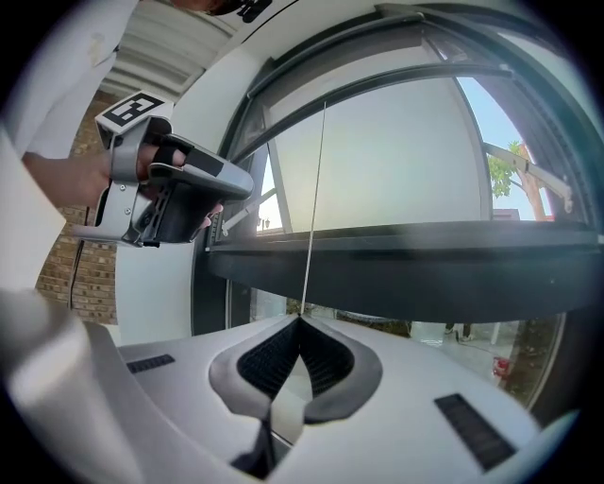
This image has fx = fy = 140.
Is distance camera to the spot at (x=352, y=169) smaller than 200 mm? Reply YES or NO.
NO
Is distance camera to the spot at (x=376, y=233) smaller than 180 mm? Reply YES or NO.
YES
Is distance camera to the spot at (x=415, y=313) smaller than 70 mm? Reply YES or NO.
NO
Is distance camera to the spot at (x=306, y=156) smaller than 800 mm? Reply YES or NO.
YES
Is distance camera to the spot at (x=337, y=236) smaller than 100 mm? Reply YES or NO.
NO
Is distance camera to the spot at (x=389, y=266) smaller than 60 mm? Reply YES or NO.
NO
